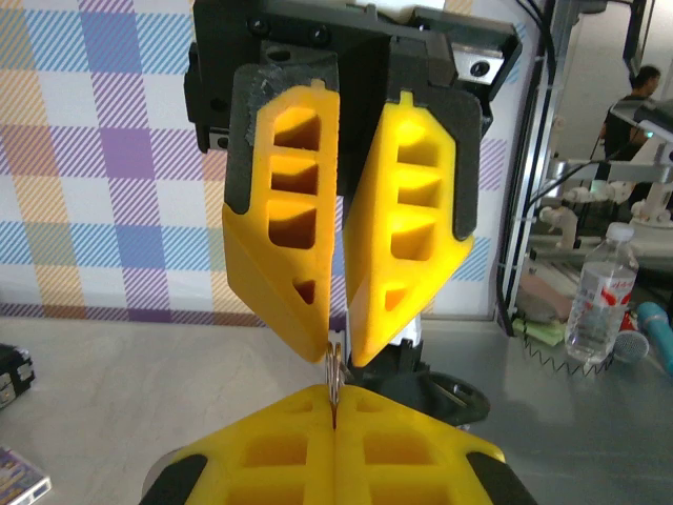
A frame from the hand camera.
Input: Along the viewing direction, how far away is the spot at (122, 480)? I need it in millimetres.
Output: 447
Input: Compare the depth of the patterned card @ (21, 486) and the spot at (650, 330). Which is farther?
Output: spot at (650, 330)
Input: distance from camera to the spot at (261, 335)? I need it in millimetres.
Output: 732
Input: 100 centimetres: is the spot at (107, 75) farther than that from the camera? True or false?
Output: false
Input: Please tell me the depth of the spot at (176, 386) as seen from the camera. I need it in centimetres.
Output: 60
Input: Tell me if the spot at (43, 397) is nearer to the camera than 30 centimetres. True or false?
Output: false
